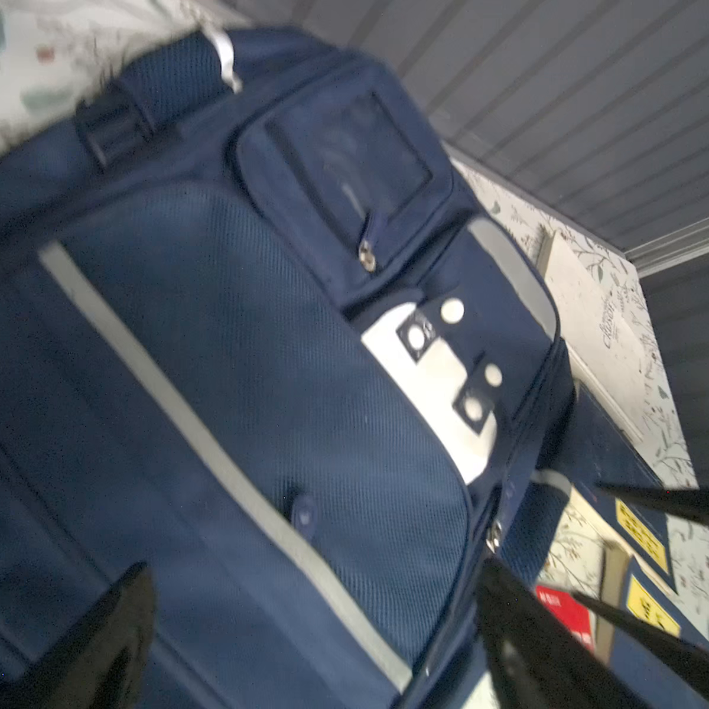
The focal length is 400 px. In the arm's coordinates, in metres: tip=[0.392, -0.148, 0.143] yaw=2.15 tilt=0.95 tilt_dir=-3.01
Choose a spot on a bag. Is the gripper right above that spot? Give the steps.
Bag: pixel (200, 350)
Spot straight below the gripper: (207, 556)
Gap right in the picture: about -0.009 m
Gap up in the picture: about 0.080 m
Picture right, in the arm's axes = (cos(yaw), sin(yaw)) = (cos(2.15), sin(2.15)) = (-0.547, 0.837)
Picture up, in the arm's axes = (-sin(yaw), cos(yaw)) = (-0.837, -0.547)
Move = gap right * picture right + gap up * picture up = -0.009 * (-0.547, 0.837) + 0.080 * (-0.837, -0.547) = (-0.062, -0.051) m
Goal = tip + move = (0.392, -0.148) + (-0.062, -0.051) = (0.330, -0.199) m
Distance to move = sqrt((-0.062)^2 + (-0.051)^2) = 0.080 m
Lined up (within 0.02 m)? 0.080 >= 0.02, so no
